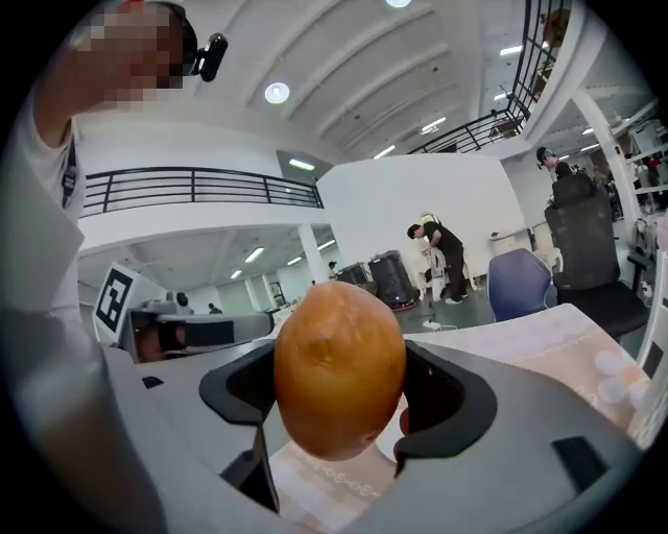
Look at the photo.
Query: Find the distance between point (476,244) and the camera. (in m)
Result: around 2.16 meters
Query: How distant is point (287,152) from point (435,261)? (in m)
Result: around 4.64 meters
Query: Which sits further from the lens, point (276,189) or point (435,261)?
Result: point (276,189)
Query: What's the camera's distance to point (375,281)? (in m)
Result: around 2.71 meters
Query: does point (287,152) sit closer to the lens than point (332,161) does
Yes or no?
Result: yes
Query: 2 meters — is point (311,256) closer than that to the camera? Yes or no?
Result: no
